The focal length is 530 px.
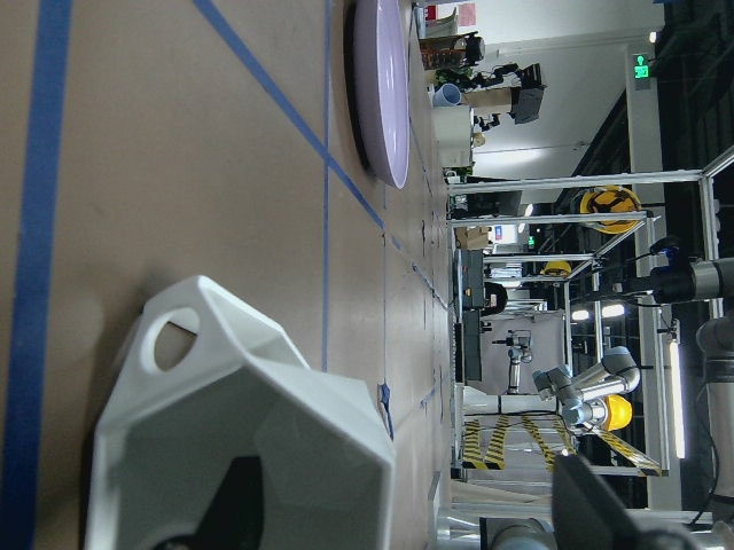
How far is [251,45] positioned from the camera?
0.248 metres

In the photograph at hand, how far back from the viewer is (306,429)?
0.138m

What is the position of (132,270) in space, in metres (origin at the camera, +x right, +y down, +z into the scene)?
(-0.070, -0.002, 0.156)

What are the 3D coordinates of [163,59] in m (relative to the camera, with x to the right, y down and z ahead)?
(-0.068, -0.072, 0.175)

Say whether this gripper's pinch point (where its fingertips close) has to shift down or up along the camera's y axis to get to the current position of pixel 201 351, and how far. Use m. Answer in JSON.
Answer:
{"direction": "up", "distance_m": 0.037}

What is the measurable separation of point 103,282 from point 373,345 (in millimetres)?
397

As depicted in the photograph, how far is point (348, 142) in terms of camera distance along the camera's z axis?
1.447ft

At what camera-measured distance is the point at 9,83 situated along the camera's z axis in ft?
0.378

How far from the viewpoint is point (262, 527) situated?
5.68 inches

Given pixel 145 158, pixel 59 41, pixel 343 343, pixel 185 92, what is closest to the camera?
pixel 59 41

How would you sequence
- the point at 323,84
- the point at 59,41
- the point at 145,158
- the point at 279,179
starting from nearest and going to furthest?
1. the point at 59,41
2. the point at 145,158
3. the point at 279,179
4. the point at 323,84

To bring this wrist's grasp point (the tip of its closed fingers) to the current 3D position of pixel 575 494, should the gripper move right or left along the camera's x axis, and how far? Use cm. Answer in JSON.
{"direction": "right", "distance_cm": 3.8}

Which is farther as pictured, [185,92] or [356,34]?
[356,34]

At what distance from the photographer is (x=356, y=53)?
17.32 inches

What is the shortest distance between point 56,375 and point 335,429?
6.8cm

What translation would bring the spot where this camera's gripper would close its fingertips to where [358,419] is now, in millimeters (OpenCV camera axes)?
(-16, -17, -10)

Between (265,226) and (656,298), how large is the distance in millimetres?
965

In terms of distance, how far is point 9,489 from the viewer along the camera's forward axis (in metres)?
0.112

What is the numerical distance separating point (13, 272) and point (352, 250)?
0.336 metres

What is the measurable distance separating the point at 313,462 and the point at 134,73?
4.93 inches

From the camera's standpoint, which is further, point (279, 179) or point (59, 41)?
point (279, 179)

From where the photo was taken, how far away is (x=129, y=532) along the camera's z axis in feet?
0.471

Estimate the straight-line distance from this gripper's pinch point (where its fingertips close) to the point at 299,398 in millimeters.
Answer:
47

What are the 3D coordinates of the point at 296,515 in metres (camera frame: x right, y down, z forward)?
(-0.020, 0.063, 0.142)

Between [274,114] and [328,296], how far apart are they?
5.28 inches

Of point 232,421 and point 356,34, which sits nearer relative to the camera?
point 232,421

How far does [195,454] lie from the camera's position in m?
0.147
